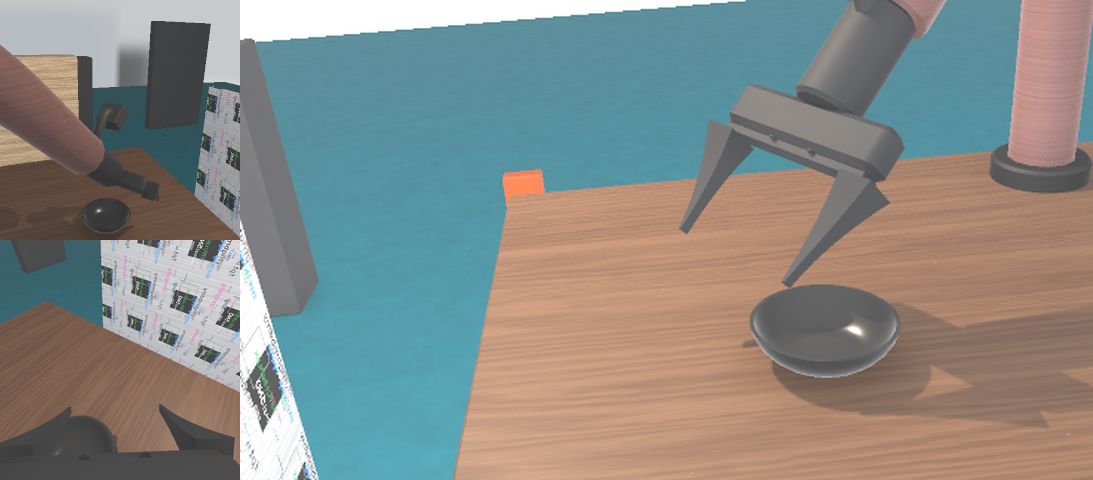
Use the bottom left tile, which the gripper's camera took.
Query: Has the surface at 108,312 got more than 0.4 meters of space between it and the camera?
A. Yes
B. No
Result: A
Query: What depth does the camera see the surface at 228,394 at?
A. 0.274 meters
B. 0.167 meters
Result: A
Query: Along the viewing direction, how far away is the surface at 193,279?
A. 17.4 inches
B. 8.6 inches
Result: A
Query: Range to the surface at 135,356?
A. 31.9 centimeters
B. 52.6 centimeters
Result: A
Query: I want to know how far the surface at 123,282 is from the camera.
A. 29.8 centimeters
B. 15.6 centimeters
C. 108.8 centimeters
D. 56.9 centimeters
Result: D
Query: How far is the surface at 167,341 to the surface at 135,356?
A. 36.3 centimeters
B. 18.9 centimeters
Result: A
